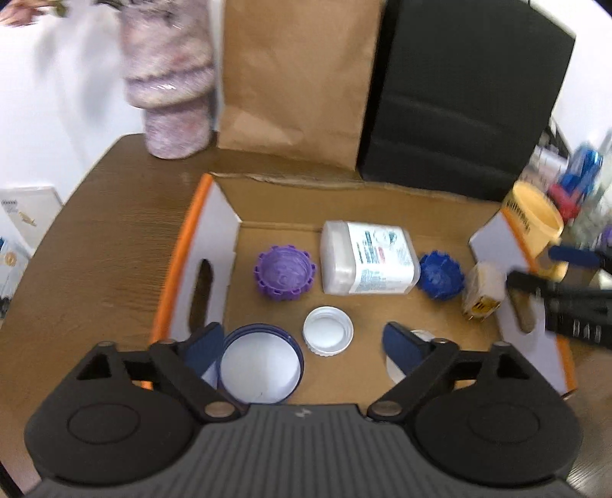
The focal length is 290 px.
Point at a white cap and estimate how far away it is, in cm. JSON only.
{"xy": [328, 336], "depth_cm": 22.3}
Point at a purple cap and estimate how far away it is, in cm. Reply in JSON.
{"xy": [285, 272], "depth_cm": 24.9}
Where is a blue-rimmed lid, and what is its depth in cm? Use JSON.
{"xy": [260, 368], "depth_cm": 21.1}
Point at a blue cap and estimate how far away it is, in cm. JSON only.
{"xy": [440, 274], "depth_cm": 26.5}
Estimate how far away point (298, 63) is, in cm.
30.4
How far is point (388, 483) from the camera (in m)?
0.036
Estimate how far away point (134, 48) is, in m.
0.227
